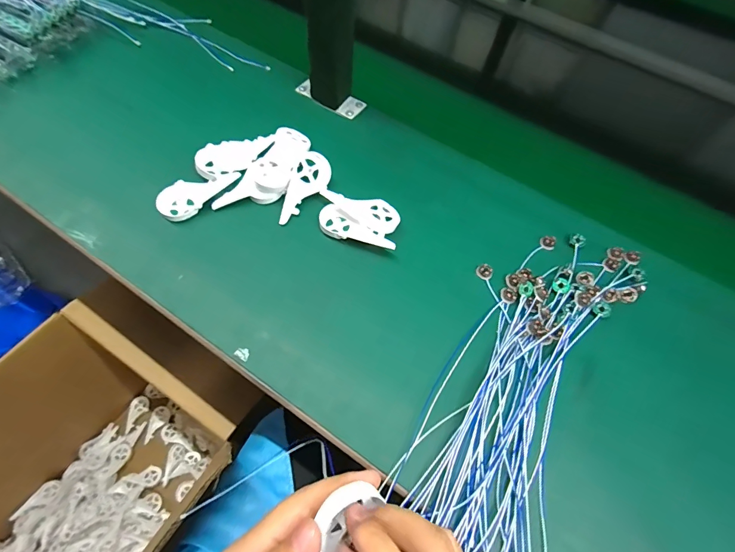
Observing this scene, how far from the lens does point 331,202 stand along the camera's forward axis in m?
0.454

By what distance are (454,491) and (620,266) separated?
32.0 centimetres

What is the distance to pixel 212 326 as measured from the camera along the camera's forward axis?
15.16 inches

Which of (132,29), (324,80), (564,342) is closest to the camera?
(564,342)

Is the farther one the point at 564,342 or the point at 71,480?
the point at 71,480

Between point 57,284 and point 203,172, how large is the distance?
115.0 centimetres

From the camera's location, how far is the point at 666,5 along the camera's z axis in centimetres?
101.1

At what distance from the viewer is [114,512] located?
893 millimetres

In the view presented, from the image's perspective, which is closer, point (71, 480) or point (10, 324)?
point (10, 324)

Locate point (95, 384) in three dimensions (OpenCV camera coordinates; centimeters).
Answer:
(-62.5, 24.9, 88.2)

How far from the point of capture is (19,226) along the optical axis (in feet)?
3.858

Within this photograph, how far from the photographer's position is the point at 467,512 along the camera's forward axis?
31.6 cm

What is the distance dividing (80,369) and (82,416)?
0.165 m

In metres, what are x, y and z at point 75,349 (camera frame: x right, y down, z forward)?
(-0.578, 0.146, 0.761)

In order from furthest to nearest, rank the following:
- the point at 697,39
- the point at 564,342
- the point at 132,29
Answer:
1. the point at 697,39
2. the point at 132,29
3. the point at 564,342

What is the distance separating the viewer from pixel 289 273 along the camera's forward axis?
0.429 metres

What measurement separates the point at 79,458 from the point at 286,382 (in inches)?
35.73

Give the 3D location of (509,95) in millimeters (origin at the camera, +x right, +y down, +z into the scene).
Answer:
(517, -655, 1395)

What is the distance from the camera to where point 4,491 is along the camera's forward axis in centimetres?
80.3

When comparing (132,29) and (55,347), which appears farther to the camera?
(55,347)

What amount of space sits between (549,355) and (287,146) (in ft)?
1.241

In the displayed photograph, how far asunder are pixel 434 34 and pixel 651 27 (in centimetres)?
59.4

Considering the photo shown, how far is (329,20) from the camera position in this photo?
45.2 cm
